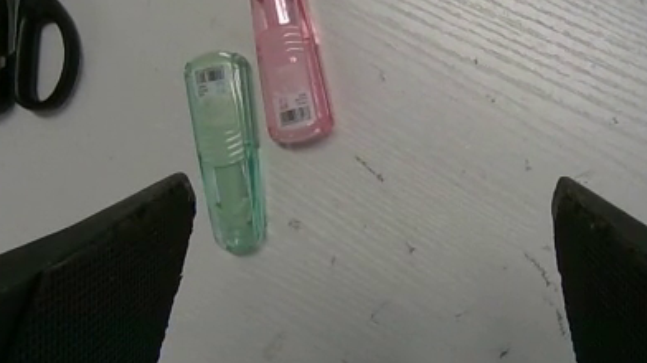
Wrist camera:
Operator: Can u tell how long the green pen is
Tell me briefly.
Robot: around 3.3 inches
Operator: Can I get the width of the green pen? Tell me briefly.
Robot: It measures about 1.0 inches.
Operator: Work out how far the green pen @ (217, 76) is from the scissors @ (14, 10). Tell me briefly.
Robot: Best guess: 4.5 inches.
